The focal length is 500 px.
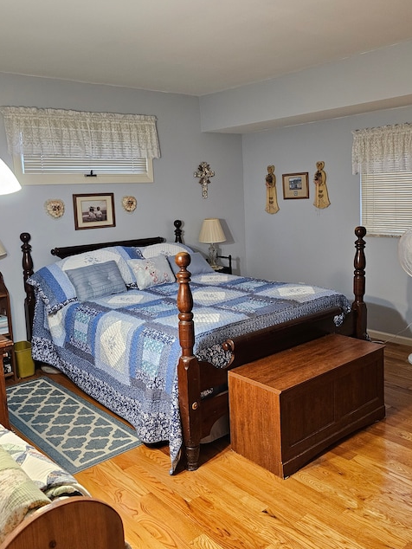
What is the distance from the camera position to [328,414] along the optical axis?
286cm

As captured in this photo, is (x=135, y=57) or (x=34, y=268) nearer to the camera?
(x=135, y=57)

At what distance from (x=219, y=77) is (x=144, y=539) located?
3.60 meters

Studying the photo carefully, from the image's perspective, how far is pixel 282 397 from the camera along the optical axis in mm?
2582

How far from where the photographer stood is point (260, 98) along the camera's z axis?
4623mm

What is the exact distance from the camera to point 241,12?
9.09 ft

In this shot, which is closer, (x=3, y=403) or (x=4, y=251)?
(x=3, y=403)

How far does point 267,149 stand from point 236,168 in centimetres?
45

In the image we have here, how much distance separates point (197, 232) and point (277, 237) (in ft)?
2.97

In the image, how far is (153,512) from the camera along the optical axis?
2460 mm

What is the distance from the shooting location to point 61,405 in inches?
144

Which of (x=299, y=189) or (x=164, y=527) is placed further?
(x=299, y=189)

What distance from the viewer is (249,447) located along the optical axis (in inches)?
111

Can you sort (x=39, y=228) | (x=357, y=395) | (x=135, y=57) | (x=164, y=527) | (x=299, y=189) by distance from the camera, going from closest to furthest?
(x=164, y=527) → (x=357, y=395) → (x=135, y=57) → (x=39, y=228) → (x=299, y=189)

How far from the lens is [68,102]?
4.43 metres

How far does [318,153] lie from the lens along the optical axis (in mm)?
4987

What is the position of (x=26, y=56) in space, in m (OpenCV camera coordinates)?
(-1.28, -1.55, 3.56)

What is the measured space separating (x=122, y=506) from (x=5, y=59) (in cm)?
310

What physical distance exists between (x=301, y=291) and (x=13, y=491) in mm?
2833

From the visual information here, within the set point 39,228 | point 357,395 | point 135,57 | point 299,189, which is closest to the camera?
point 357,395

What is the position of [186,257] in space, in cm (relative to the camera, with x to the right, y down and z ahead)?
(-10, -9, 263)

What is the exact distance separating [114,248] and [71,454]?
2025 millimetres

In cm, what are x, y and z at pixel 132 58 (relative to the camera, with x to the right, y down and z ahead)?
(-54, -160, 367)
